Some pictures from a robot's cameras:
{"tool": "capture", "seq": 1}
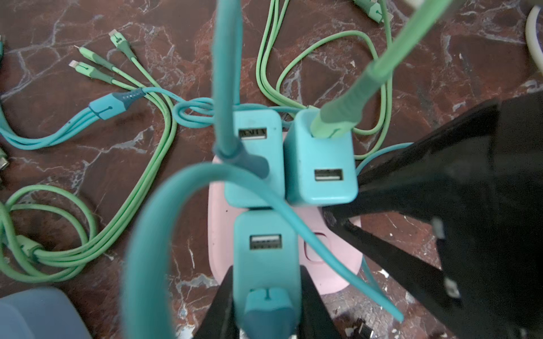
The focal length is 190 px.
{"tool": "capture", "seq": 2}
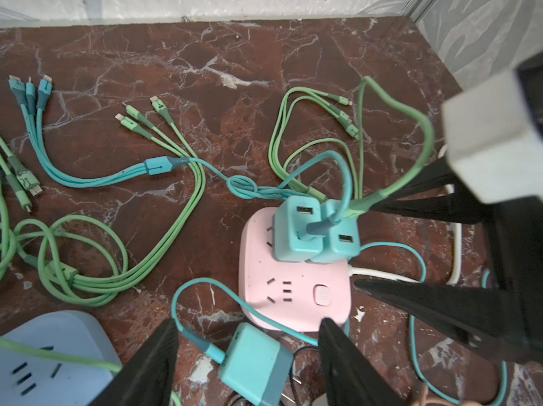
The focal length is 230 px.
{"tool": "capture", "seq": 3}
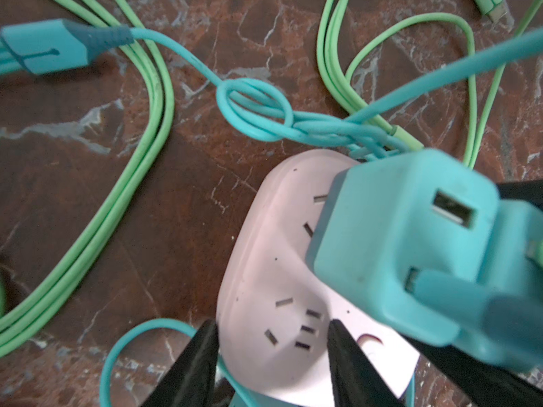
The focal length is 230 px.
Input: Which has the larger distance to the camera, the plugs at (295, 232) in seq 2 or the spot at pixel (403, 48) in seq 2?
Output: The spot at pixel (403, 48) in seq 2
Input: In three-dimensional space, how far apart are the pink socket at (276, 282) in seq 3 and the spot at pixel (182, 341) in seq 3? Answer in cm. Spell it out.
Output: Six centimetres
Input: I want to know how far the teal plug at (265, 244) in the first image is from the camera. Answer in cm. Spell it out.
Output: Seven centimetres
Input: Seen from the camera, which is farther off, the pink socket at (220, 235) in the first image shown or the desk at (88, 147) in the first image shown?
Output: The desk
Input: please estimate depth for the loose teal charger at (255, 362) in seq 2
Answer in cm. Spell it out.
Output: Seventeen centimetres
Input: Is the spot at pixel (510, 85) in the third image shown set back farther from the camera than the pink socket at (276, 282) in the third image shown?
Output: Yes
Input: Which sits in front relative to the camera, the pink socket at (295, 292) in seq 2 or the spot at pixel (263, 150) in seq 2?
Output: The pink socket at (295, 292) in seq 2
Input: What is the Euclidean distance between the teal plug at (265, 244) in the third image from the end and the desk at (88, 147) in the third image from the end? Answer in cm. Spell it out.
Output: Eighteen centimetres
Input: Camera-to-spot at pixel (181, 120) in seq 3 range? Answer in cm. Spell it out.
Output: Eleven centimetres
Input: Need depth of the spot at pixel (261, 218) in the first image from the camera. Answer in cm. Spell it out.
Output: Seven centimetres
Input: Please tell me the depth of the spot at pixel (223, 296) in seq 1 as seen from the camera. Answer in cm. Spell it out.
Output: Seven centimetres
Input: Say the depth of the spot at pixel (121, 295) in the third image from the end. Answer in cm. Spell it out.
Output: Fourteen centimetres
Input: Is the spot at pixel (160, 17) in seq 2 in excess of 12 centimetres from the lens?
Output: Yes
